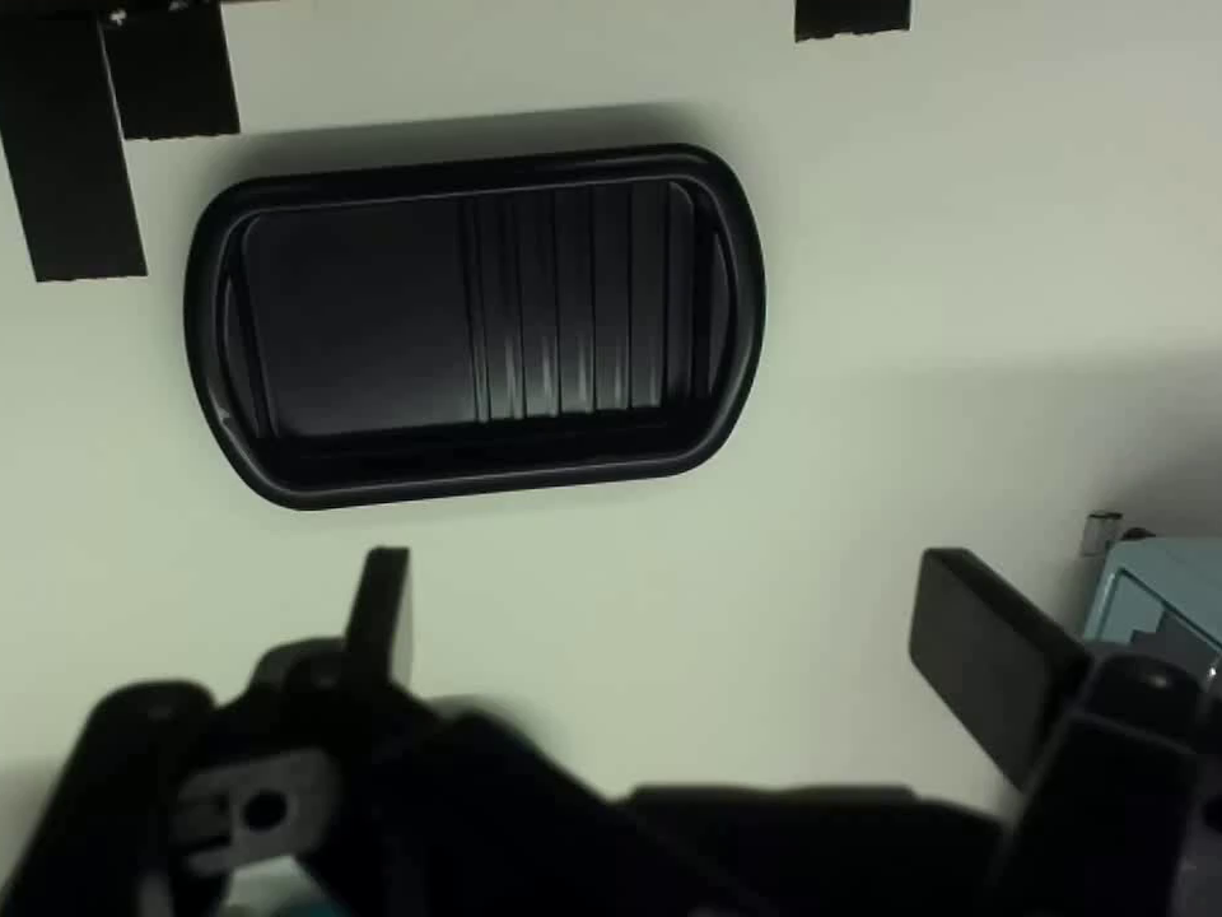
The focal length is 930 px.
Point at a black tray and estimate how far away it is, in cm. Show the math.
Pixel: (476, 322)
Opposite edges: (189, 352), (763, 301)
Span in the image = √((763 − 189)² + (352 − 301)²) = 576 px
Physical span ≈ 25.8 cm
Distance from the camera = focal length × physical span / span in the image = 930 × 25.8 / 576 = 41.7 cm
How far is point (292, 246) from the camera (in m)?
0.422
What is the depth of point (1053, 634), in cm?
12.7
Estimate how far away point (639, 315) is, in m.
0.445
